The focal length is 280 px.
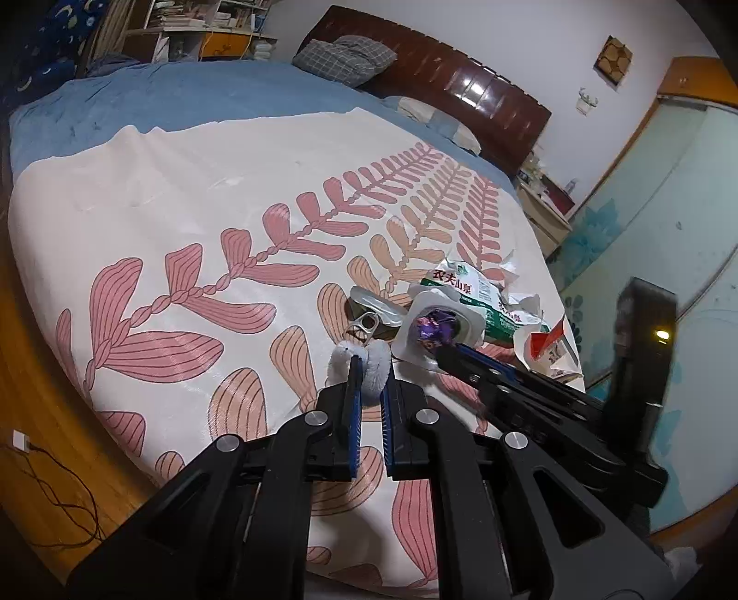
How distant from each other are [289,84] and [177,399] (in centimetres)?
121.0

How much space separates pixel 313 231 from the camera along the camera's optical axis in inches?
12.45

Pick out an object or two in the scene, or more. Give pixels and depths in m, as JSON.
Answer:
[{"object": "fluffy white-grey tuft", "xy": [369, 364], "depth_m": 0.108}]

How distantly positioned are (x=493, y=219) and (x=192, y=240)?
27.32 inches

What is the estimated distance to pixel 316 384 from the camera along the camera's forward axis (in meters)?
0.188

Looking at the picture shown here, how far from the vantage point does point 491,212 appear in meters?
0.718

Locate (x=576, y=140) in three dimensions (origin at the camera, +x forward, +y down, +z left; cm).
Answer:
(140.5, -113.7, -150.6)

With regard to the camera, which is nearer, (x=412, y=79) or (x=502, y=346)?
(x=502, y=346)

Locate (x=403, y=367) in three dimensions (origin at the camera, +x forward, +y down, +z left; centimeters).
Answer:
(22.1, 5.6, -2.8)

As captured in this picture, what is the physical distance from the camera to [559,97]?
127.6cm

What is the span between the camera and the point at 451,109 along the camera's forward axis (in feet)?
4.951

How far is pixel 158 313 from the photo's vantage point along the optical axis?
13.7 cm

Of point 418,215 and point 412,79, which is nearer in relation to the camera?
point 418,215

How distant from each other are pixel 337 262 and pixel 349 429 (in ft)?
0.771

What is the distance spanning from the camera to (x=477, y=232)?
1.887ft

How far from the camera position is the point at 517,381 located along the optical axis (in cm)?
17.4

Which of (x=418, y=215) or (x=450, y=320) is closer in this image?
(x=450, y=320)

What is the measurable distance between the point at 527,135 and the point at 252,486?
2.118m
